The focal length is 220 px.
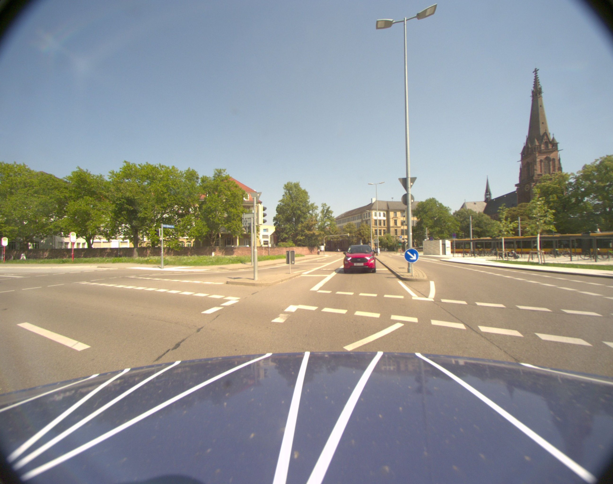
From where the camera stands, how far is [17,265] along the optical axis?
2475 cm

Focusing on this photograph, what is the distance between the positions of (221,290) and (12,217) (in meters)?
55.0

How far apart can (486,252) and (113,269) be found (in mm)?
44704

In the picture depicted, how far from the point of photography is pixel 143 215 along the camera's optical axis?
2636cm

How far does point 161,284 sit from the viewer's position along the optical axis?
32.4 ft

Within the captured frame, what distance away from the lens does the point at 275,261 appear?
2672cm

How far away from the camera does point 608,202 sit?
44.0 m

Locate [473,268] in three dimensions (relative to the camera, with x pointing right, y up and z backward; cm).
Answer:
(1081, -154, -1401)

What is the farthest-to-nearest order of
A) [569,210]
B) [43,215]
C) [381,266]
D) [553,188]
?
[553,188], [569,210], [43,215], [381,266]

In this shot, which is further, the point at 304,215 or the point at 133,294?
the point at 304,215

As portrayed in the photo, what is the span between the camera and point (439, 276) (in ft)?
33.1

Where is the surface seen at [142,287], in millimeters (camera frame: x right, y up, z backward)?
(-7113, -1852, -9261)

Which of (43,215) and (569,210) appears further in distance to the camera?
(569,210)

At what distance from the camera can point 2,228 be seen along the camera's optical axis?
37.3m

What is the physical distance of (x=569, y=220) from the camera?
4952 cm

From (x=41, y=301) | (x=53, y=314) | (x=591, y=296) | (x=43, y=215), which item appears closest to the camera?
(x=53, y=314)

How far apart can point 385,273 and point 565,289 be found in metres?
6.35

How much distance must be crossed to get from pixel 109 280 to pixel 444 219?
9170 centimetres

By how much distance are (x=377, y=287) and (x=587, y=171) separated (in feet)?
232

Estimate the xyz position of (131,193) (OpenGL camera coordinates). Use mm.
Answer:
(-20994, 6071, -25664)

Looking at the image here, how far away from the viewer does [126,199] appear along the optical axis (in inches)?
975

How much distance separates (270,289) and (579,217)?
7465 cm

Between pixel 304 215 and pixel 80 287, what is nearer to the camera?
pixel 80 287
